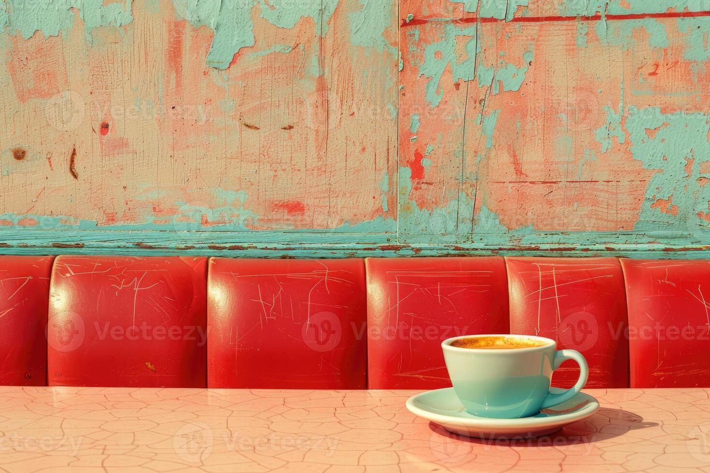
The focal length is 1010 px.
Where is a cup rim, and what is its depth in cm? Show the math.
Location: (491, 352)
Opposite edges: (442, 343), (557, 343)
Size in the image = 557 − 442 = 115 px
Physical size ≈ 9.2 cm
Distance from the camera = focal length × physical size / size in the image = 1010 × 9.2 / 115 = 80.8 cm
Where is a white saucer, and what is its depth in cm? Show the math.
Location: (499, 427)
Opposite edges: (407, 408), (593, 413)
Size in the image = √((593 − 407)² + (413 − 408)²) = 186 px
Physical size ≈ 14.4 cm
Distance from the camera = focal length × physical size / size in the image = 1010 × 14.4 / 186 = 78.2 cm
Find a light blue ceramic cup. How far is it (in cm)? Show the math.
Location: (510, 377)
Opposite edges: (448, 374), (586, 377)
Size in the image = √((586 − 448)² + (377 − 374)²) = 138 px
Physical size ≈ 10.8 cm
Distance from the camera = focal length × physical size / size in the image = 1010 × 10.8 / 138 = 79.0 cm
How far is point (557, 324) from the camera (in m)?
1.13
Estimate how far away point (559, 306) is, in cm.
113.3
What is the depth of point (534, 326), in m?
1.13
